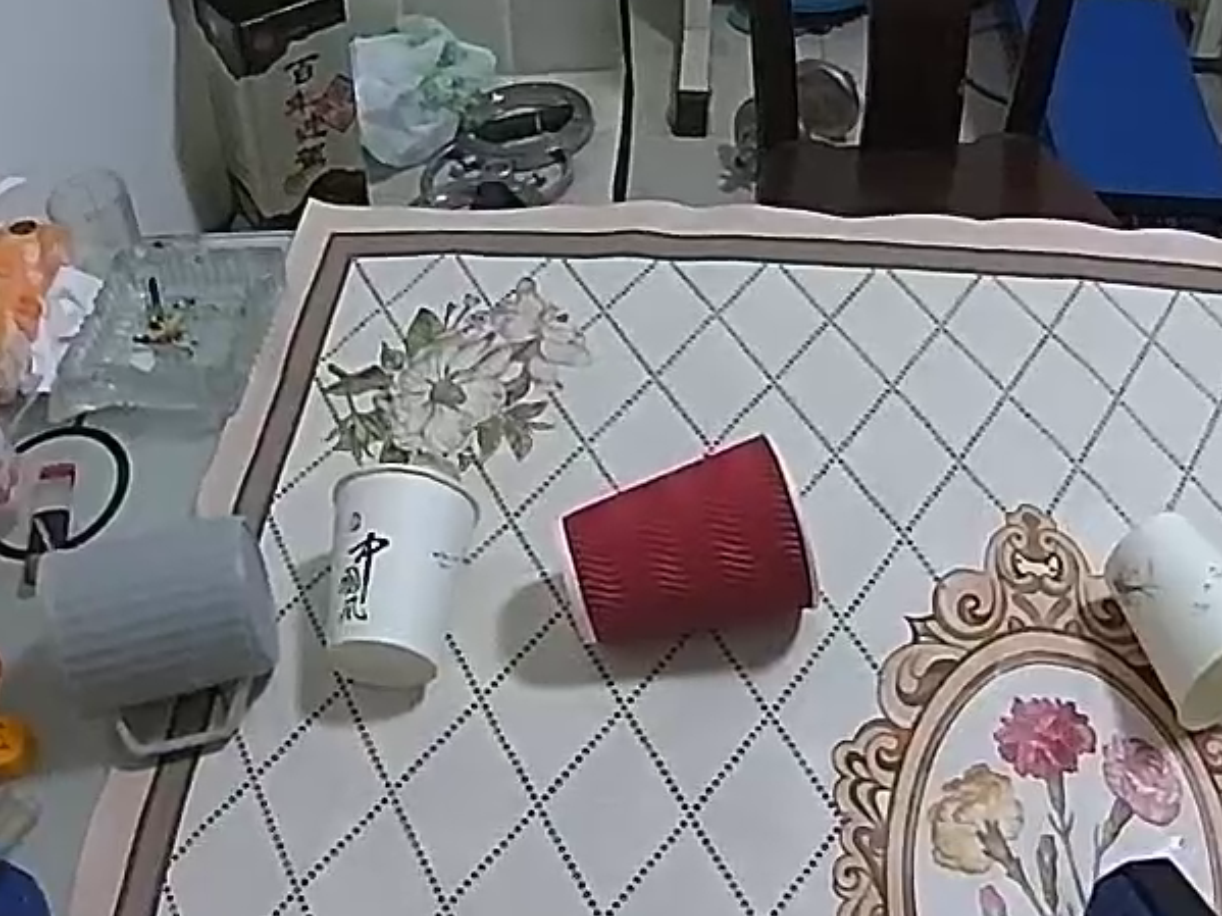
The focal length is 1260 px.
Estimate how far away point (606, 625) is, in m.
0.569
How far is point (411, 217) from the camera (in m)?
0.823
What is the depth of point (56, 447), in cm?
72.5
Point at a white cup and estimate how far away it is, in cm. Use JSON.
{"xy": [1200, 613], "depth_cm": 51.7}
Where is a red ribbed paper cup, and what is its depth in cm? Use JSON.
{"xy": [702, 547], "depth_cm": 55.5}
